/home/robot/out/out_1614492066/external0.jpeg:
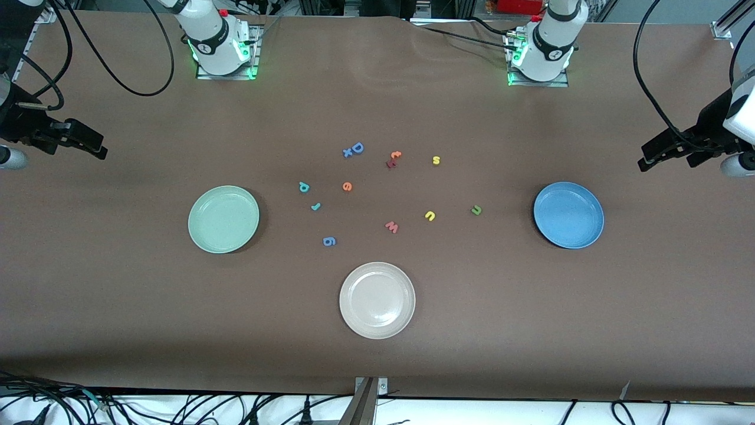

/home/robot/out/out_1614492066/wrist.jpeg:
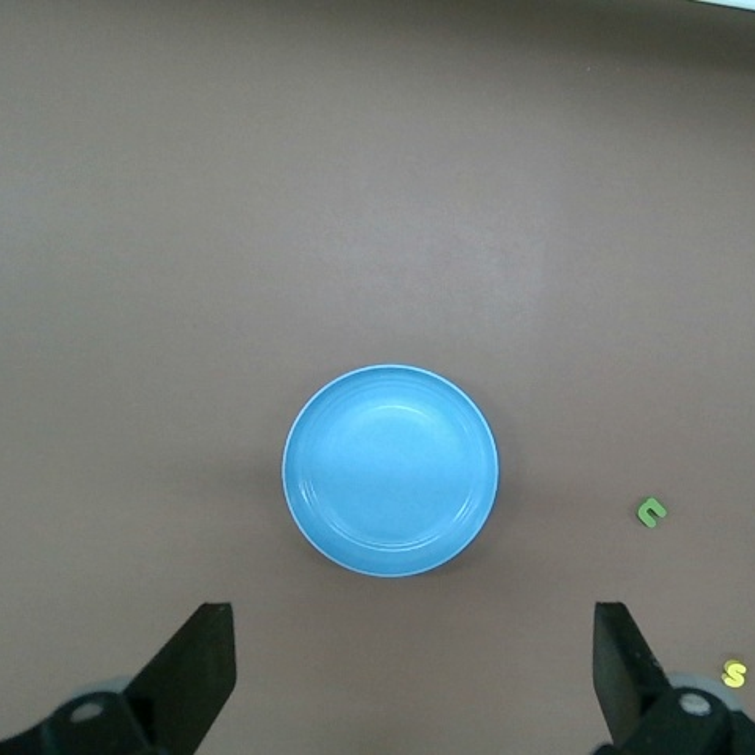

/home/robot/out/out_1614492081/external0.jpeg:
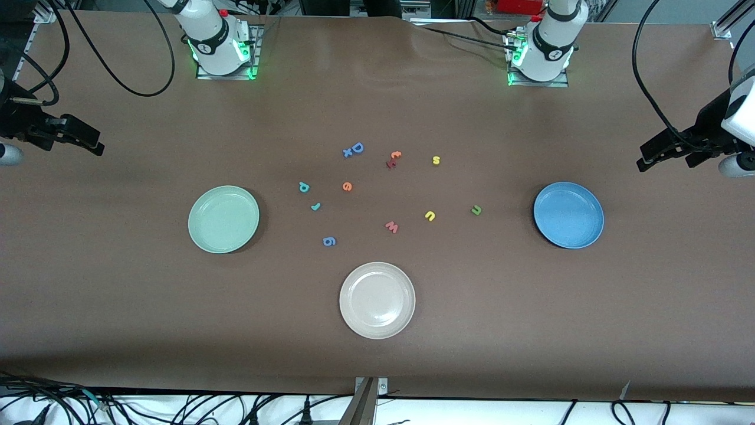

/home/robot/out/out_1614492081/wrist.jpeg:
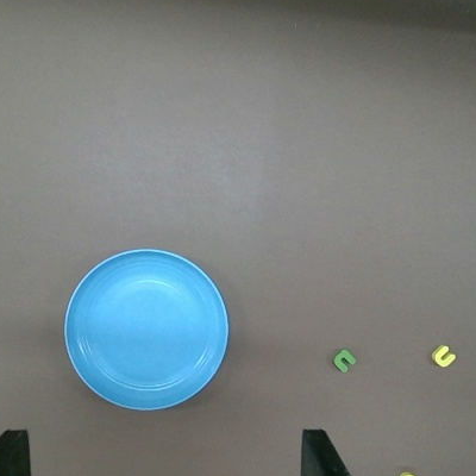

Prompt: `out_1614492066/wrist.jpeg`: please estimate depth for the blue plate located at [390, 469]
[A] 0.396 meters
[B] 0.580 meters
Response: [B]

